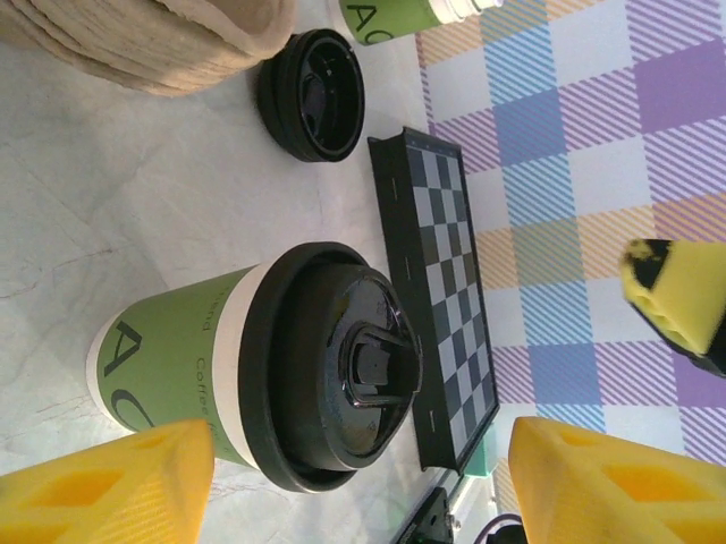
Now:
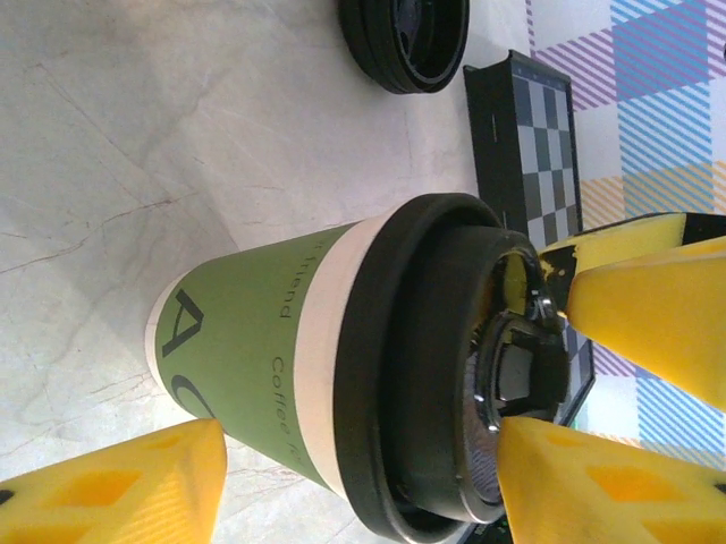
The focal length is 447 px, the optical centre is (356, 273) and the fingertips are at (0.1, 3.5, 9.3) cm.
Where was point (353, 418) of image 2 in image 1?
[251, 395]
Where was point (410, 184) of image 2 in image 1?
[321, 235]
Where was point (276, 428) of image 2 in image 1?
[199, 413]
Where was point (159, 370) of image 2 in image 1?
[100, 389]
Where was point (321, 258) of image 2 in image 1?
[232, 288]
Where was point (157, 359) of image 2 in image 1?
[98, 380]
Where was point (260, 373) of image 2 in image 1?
[187, 374]
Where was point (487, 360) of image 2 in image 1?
[345, 354]
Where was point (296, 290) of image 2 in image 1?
[214, 311]
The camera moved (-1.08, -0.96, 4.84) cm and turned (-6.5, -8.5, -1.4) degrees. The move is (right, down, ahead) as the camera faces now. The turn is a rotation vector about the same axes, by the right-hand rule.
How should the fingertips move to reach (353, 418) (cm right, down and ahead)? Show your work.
Match in image 1: (251, 395)
Lens distortion: small
With the camera's turn undone = (251, 395) rotated by (6.5, 8.5, 1.4) degrees = (319, 338)
Parallax in y = 338 - 418 = -80 px
Pixels from centre = 338 - 273 = 65 px
Depth = (focal length * move down - pixels from centre * move ahead) / parallax = (447 * (-0.96) - 65 * 4.84) / (-80) = (-429.12 - 314.6) / (-80) = -743.72 / (-80) = 9.3 cm
Right of the camera = (x - centre x) * depth / focal length = (353 - 356) * 9.3 / 447 = -0.1 cm
Down from the camera = (y - centre y) * depth / focal length = (418 - 273) * 9.3 / 447 = 3.0 cm
From the fingertips = (right, down, depth) - fingertips = (-0.1, 3.0, 9.3) - (0.1, 3.5, 9.3) = (-0.2, -0.5, 0.0) cm
Between the fingers? yes
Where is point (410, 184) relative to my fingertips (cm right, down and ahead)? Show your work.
Match in image 1: (321, 235)
Lens distortion: small
With the camera's turn undone = (321, 235) rotated by (6.5, 8.5, 1.4) degrees = (389, 183)
Parallax in x = 389 - 410 = -21 px
Pixels from centre = 389 - 356 = 33 px
Depth = (focal length * move right - pixels from centre * move ahead) / parallax = (447 * (-1.08) - 33 * 4.84) / (-21) = (-482.76 - 159.72) / (-21) = -642.48 / (-21) = 30.6 cm
Right of the camera = (x - centre x) * depth / focal length = (410 - 356) * 30.6 / 447 = 3.7 cm
Down from the camera = (y - centre y) * depth / focal length = (184 - 273) * 30.6 / 447 = -6.1 cm
From the fingertips = (right, down, depth) - fingertips = (3.7, -6.1, 30.6) - (0.1, 3.5, 9.3) = (3.6, -9.6, 21.3) cm
Between the fingers? no
